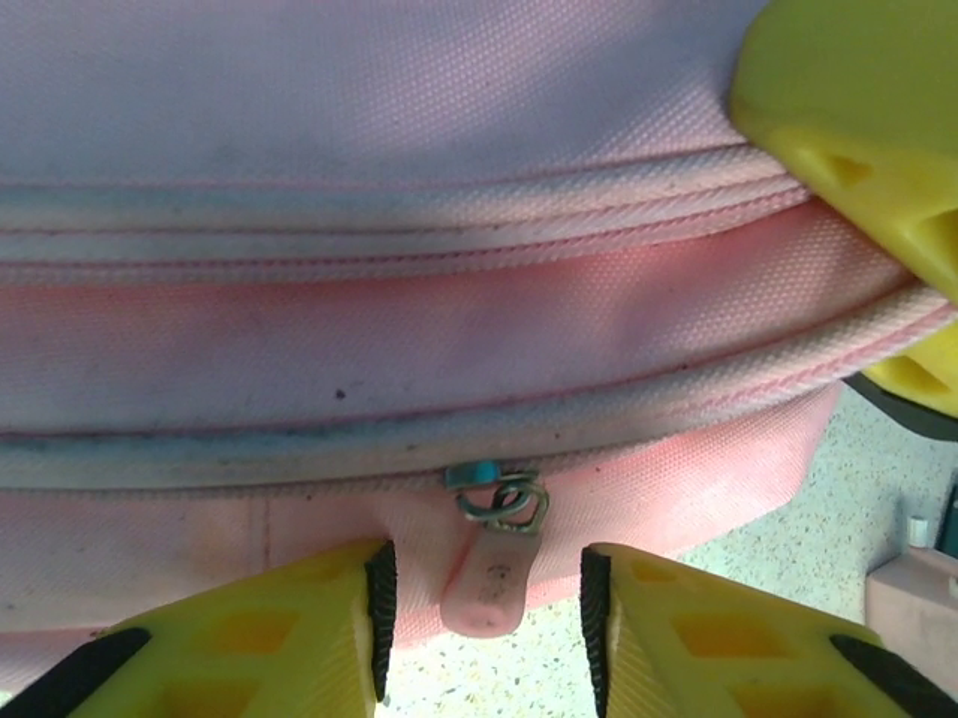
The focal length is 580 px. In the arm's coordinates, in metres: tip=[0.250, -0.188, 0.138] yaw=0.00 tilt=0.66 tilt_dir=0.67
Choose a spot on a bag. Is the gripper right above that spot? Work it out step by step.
Bag: pixel (337, 253)
Spot straight below the gripper: (482, 569)
Error right in the image ~ -0.026 m
Error up in the image ~ 0.048 m
Image right, in the arm's axes = (cos(yaw), sin(yaw)) = (cos(0.00), sin(0.00)) = (1.000, 0.000)
Image up, in the arm's axes = (-sin(yaw), cos(yaw)) = (0.000, 1.000)
Move = error right * image right + error up * image up = -0.026 * (1.000, 0.000) + 0.048 * (0.000, 1.000) = (-0.026, 0.048) m
Target = tip + move = (0.250, -0.188) + (-0.026, 0.048) = (0.224, -0.140) m
Length of the move = sqrt((-0.026)**2 + 0.048**2) = 0.055 m
Lined up (within 0.02 m)? 0.055 >= 0.02, so no
